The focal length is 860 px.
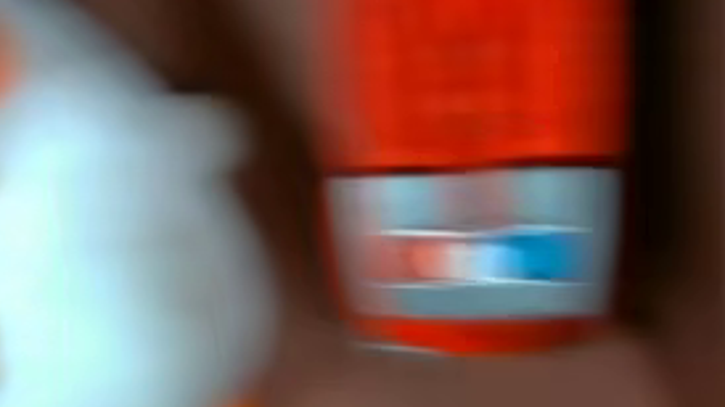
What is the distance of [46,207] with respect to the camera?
16.7cm

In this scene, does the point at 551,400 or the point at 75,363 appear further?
the point at 551,400

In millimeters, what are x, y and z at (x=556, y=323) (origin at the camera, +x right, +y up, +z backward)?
(36, -22, -159)

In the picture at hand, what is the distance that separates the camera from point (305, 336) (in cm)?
23.4

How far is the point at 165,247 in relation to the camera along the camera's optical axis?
0.172 m

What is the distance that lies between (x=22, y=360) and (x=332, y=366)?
0.289ft

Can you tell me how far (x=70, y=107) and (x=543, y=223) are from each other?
0.094 metres

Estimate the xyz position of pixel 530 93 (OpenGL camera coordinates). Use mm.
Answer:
(29, 19, -147)

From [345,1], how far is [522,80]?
0.034 metres

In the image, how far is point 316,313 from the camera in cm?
23.2

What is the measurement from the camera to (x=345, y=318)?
0.232 metres

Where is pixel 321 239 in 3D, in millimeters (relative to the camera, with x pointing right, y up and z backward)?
(-11, -10, -229)

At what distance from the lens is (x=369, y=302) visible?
16.6cm

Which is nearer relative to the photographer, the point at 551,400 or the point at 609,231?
the point at 609,231

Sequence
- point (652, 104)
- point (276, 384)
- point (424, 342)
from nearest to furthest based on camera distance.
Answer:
point (424, 342) → point (652, 104) → point (276, 384)

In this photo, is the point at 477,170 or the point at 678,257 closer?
the point at 477,170

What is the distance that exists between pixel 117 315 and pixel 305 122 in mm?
78

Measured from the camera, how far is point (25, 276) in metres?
0.169

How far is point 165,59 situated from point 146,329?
0.085 meters

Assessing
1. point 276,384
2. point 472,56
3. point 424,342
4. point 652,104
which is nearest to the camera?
point 472,56

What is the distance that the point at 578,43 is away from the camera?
0.474ft

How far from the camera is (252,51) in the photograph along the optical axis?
8.78 inches

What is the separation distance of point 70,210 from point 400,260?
0.215 feet
